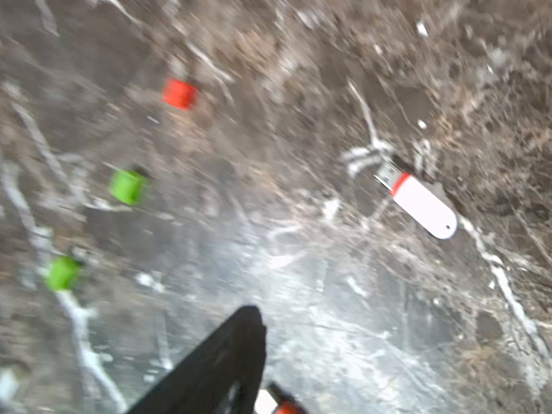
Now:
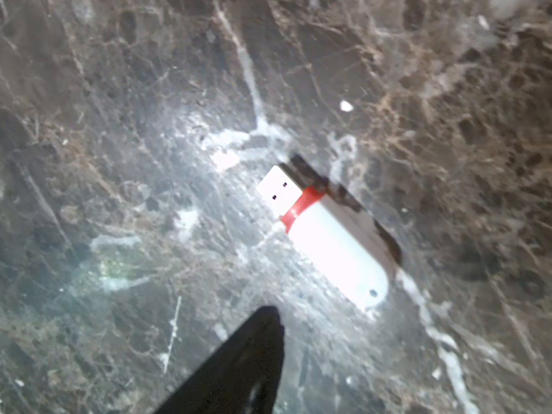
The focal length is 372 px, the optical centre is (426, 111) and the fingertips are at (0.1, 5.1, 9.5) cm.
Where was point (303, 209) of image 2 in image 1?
[401, 183]
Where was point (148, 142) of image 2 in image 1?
[309, 164]
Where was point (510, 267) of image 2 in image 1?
[526, 203]
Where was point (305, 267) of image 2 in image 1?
[404, 226]
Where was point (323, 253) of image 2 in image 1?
[416, 207]
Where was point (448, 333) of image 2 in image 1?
[495, 254]
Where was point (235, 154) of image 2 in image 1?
[360, 162]
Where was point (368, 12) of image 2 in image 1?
[430, 73]
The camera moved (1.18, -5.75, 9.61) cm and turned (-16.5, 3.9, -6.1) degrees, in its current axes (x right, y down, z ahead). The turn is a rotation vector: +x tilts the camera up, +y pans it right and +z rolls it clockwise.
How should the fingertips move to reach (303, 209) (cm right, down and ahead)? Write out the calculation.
In image 1: (401, 183)
Lens distortion: small
Without the rotation = (401, 183) rotated by (16.5, -3.9, 6.1) degrees = (374, 71)
Disparity in y = 71 - 209 = -138 px
Pixels from centre = 71 - 111 = -40 px
Depth = (focal length × move down - pixels from centre × move ahead) / disparity = (372 × (-5.75) - (-40) × 9.61) / (-138) = (-2139 - (-384.4)) / (-138) = -1754.6 / (-138) = 12.7 cm
Right of the camera ≈ -4.2 cm
Down from the camera ≈ 3.1 cm
Offset = (right, down, depth) - fingertips = (-4.2, 3.1, 12.7) - (0.1, 5.1, 9.5) = (-4.3, -2.0, 3.2) cm
Between the fingers? no
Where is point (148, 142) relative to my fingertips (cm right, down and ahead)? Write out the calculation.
In image 1: (309, 164)
Lens distortion: small
Without the rotation = (309, 164) rotated by (16.5, -3.9, 6.1) degrees = (280, 42)
Disparity in x = 280 - 148 = 132 px
Pixels from centre = 280 - 426 = -146 px
Depth = (focal length × move right - pixels from centre × move ahead) / disparity = (372 × 1.18 - (-146) × 9.61) / 132 = (438.96 - (-1403.06)) / 132 = 1842.02 / 132 = 14.0 cm
Right of the camera = (x - centre x) × depth / focal length = (148 - 426) × 14.0 / 372 = -10.5 cm
Down from the camera = (y - centre y) × depth / focal length = (142 - 111) × 14.0 / 372 = 1.2 cm
Offset = (right, down, depth) - fingertips = (-10.5, 1.2, 14.0) - (0.1, 5.1, 9.5) = (-10.6, -3.9, 4.5) cm
Between the fingers? no
